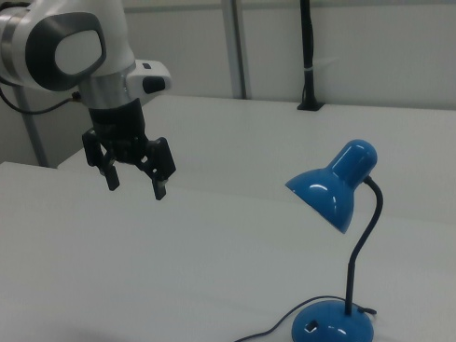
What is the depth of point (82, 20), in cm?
68.3
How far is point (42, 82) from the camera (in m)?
0.674
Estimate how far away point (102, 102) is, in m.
0.776
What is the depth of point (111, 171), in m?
0.919
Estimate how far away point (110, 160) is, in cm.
88.1
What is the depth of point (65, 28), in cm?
66.3
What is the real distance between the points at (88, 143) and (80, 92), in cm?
11.5
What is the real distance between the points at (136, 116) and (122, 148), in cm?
6.4
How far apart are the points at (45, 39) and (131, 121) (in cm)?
18.7
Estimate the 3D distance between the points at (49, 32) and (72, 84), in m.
0.071
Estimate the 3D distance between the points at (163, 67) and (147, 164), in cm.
14.5
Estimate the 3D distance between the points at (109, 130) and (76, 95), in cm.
6.6
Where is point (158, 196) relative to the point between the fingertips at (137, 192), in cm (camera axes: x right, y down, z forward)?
3.8, 0.8, -3.3
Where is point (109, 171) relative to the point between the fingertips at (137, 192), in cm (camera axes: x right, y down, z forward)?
-4.4, -3.3, -0.5
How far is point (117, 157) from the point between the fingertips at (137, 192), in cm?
7.2
